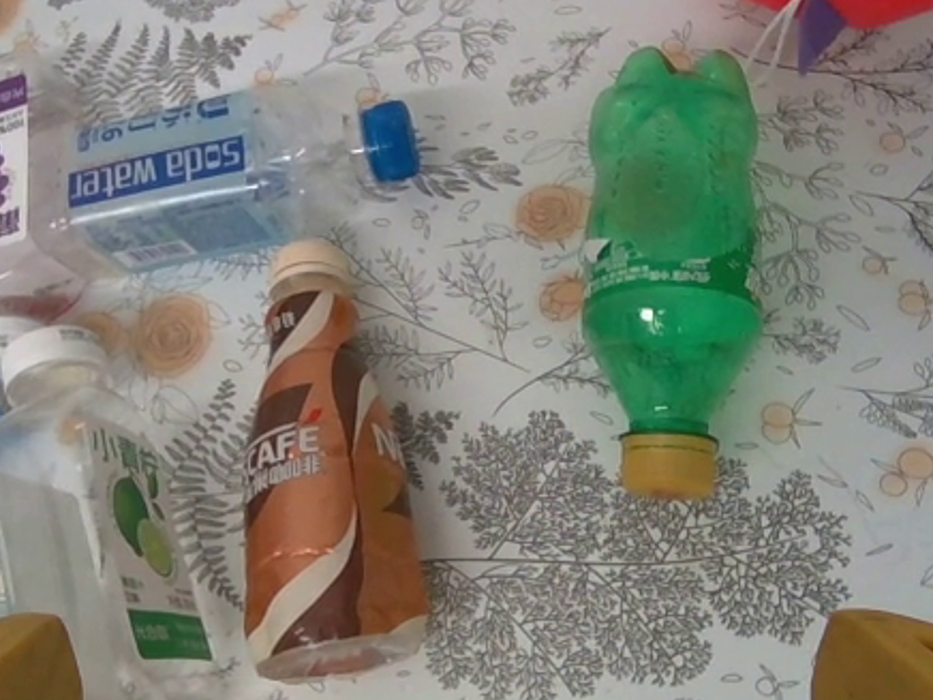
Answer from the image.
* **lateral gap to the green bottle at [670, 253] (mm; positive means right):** 74
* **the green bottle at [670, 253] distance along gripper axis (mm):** 190
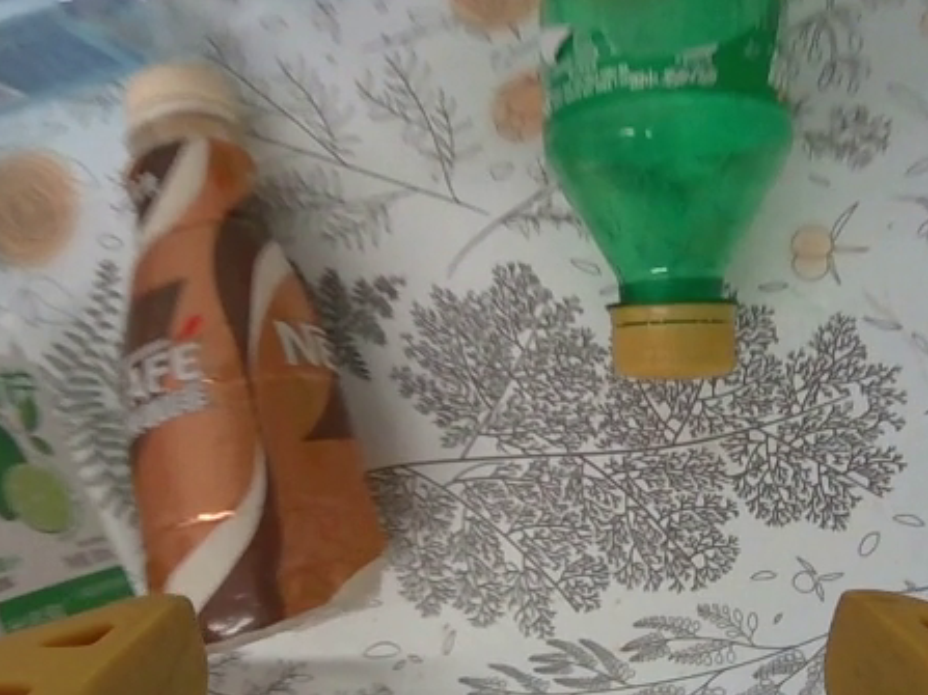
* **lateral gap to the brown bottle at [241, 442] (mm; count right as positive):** -65
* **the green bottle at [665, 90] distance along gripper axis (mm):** 114
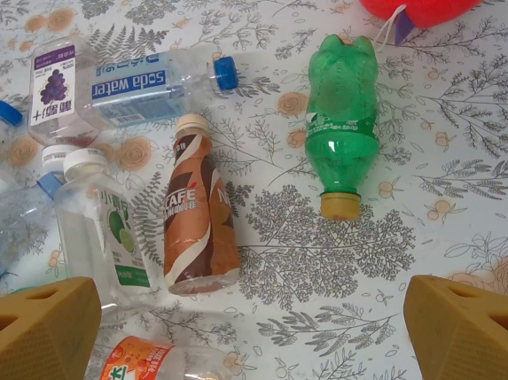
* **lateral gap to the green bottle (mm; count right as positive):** 71
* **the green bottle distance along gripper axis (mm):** 189
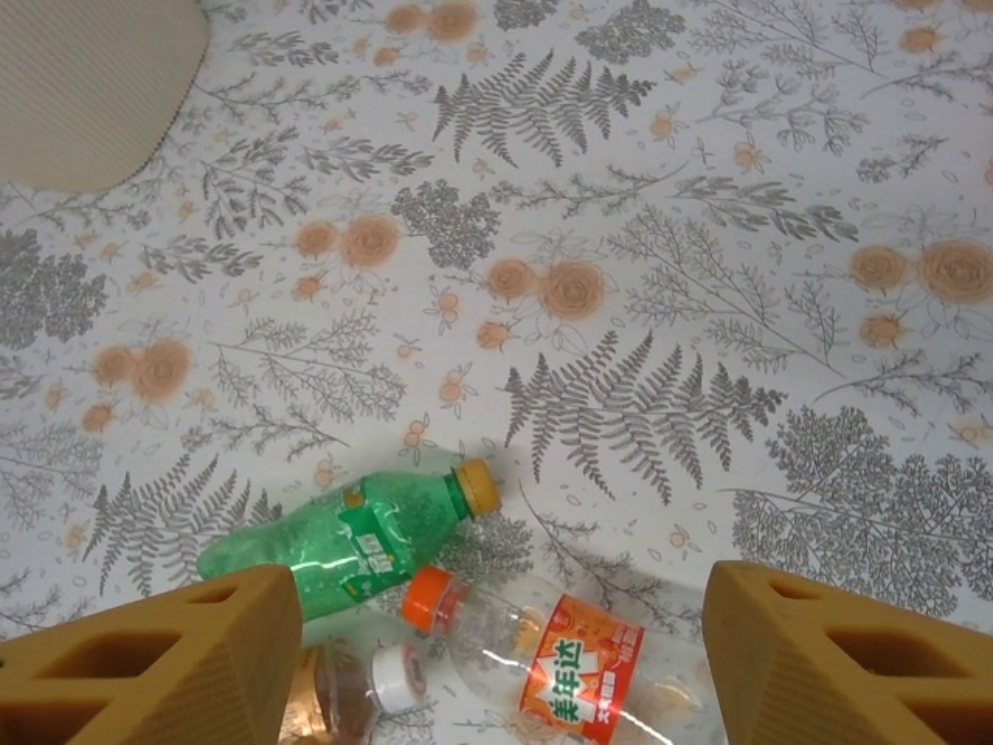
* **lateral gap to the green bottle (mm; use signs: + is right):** -74
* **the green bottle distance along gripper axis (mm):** 163
